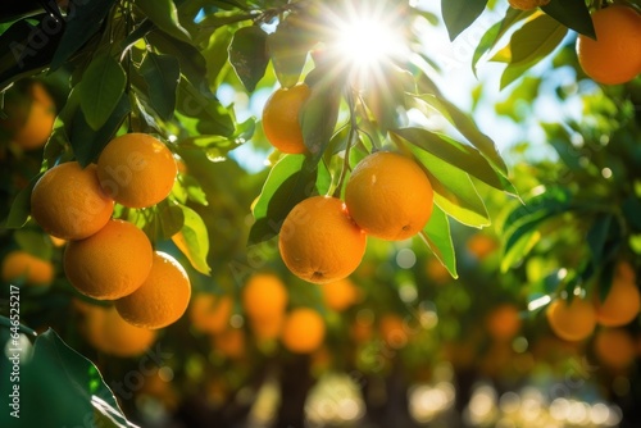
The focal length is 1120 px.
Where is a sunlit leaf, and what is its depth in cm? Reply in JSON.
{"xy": [101, 90], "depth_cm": 89.3}
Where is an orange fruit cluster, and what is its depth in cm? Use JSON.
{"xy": [116, 238], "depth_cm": 96.8}
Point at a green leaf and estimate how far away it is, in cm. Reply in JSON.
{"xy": [453, 154], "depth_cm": 93.7}
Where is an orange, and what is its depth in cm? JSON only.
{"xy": [389, 196], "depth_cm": 90.6}
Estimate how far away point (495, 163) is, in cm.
95.2
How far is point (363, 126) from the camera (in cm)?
99.9
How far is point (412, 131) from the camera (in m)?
0.943
